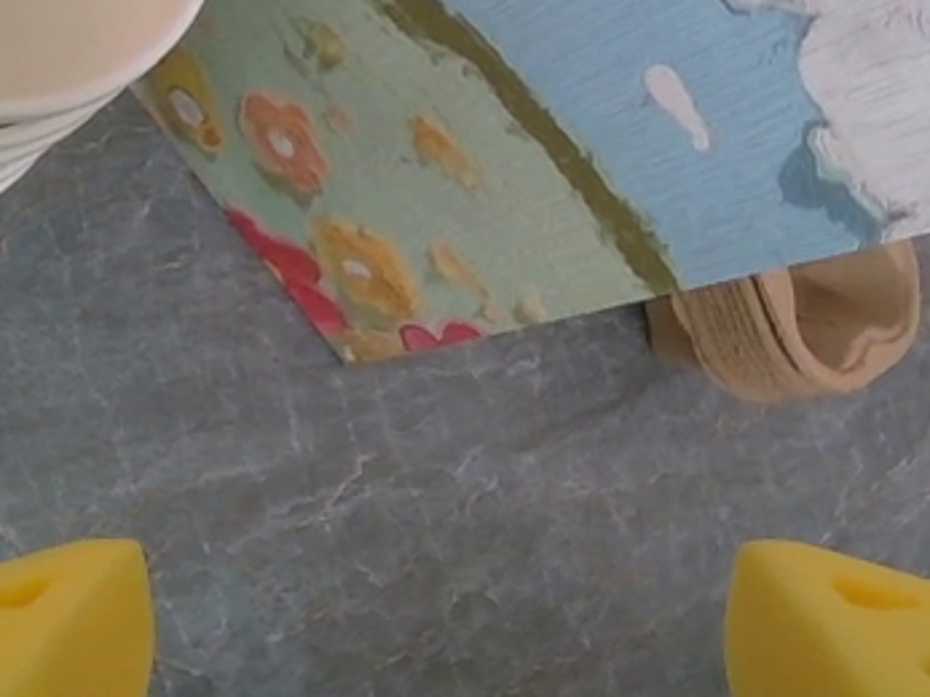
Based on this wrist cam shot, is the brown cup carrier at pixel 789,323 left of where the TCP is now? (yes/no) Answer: no
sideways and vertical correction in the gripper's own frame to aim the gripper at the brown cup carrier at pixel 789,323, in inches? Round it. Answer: Shift 5 in to the right and 5 in down.
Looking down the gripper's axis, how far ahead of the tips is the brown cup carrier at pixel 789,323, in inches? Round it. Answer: 10 in from the fingertips.
